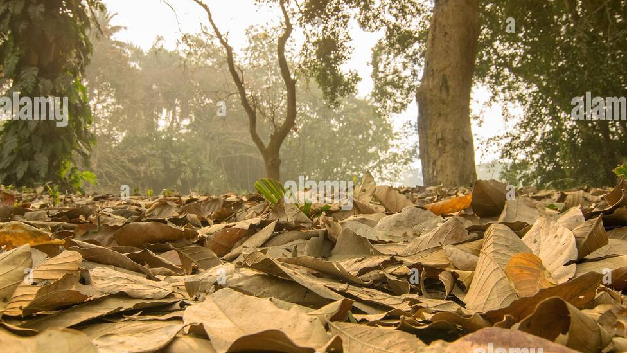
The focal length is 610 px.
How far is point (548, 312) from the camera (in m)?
0.489
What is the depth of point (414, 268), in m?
0.620
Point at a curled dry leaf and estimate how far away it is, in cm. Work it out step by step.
Pixel: (259, 325)
Edge pixels: (185, 310), (337, 342)
Apparent size = √((337 - 185)² + (342 - 310)²) = 155 px
Physical size ≈ 12.8 cm
Depth = focal length · physical size / apparent size = 610 · 12.8 / 155 = 50.4 cm
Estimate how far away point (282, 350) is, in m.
0.479
